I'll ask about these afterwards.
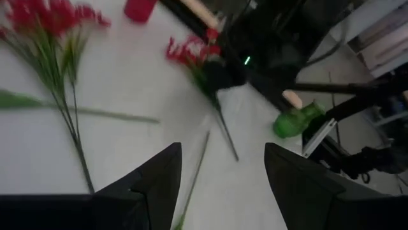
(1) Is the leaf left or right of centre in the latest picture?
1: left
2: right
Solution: 1
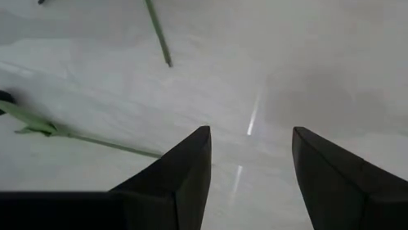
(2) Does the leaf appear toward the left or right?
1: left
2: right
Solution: 1
